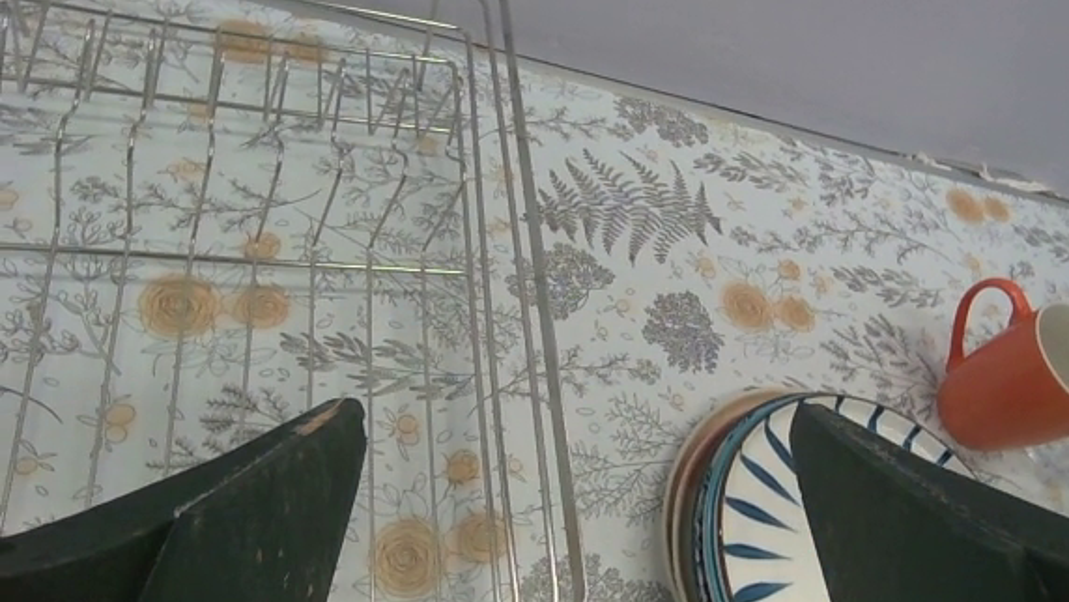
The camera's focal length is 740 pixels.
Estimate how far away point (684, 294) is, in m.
0.508
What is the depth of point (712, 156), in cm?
58.5
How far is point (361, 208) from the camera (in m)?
0.454
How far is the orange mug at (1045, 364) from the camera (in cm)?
49.2
